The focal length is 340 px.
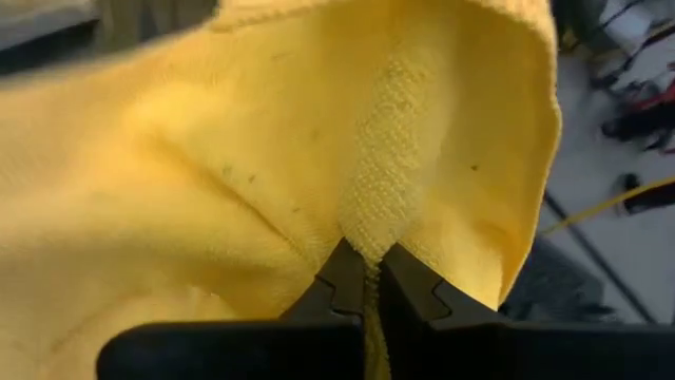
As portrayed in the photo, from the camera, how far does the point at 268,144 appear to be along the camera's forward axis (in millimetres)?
116

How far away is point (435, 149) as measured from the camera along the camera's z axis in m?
0.10

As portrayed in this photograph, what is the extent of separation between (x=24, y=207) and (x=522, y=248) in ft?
0.57

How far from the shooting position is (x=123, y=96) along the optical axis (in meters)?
0.14

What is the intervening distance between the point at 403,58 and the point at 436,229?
0.167 ft

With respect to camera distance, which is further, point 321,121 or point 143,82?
point 143,82

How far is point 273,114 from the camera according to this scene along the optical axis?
0.378 ft

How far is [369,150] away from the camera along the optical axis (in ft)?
0.30

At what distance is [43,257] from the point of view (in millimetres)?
118

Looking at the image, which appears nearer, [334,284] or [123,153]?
[334,284]

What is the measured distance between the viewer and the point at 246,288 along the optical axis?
0.12m

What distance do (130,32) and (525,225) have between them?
10.37 inches

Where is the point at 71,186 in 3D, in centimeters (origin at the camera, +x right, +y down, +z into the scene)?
(-9.8, -0.2, 12.4)

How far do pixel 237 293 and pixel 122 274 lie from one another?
0.142 ft

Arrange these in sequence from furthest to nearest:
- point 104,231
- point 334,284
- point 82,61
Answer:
1. point 82,61
2. point 104,231
3. point 334,284

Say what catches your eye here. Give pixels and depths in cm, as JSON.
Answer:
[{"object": "yellow towel", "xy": [368, 228], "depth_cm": 9.1}]

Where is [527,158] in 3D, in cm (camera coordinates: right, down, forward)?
(6.0, -1.0, 10.9)

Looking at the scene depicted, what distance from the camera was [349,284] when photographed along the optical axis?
0.07 m
